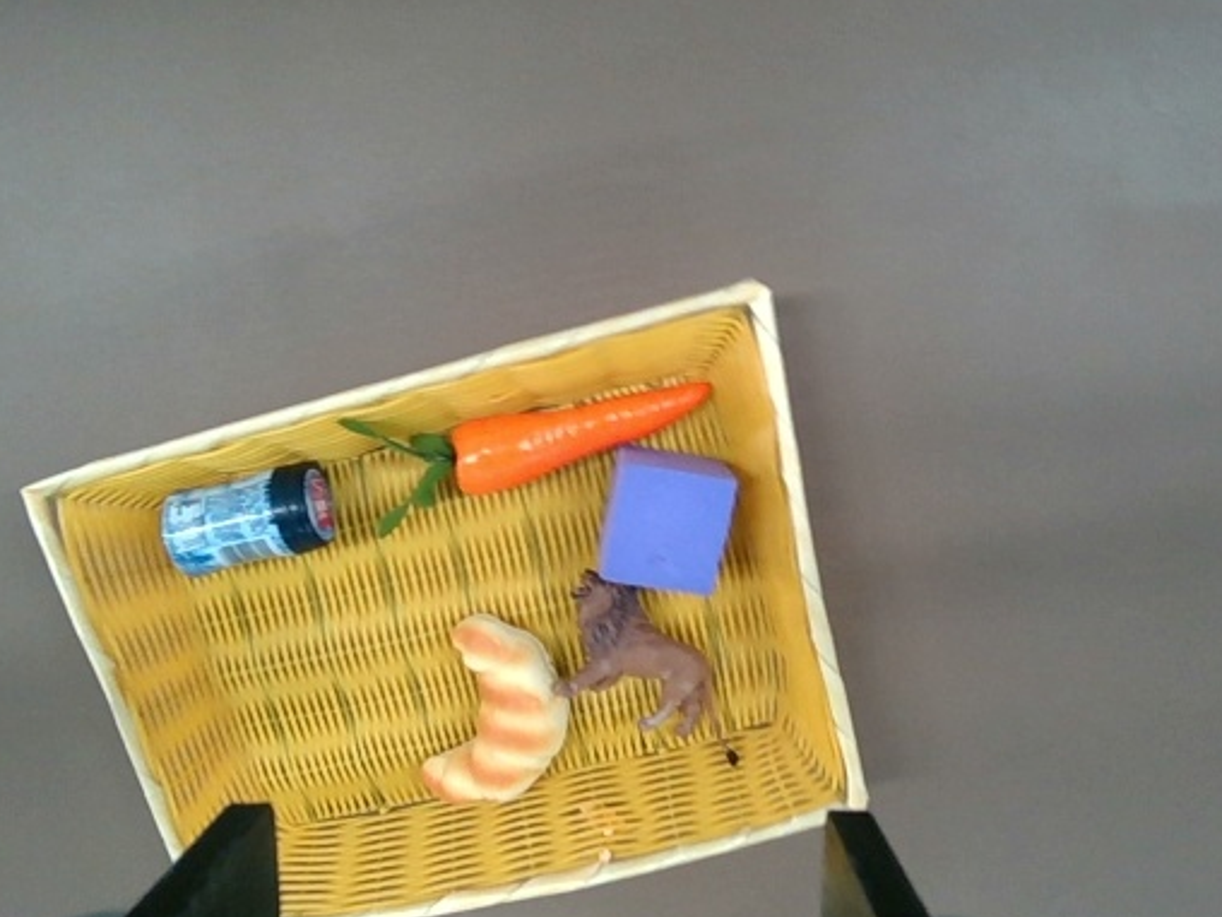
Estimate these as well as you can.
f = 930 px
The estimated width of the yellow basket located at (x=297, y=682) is 0.383 meters.
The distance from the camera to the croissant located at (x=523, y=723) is 0.522 meters.
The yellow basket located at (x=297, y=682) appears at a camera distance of 0.555 meters.
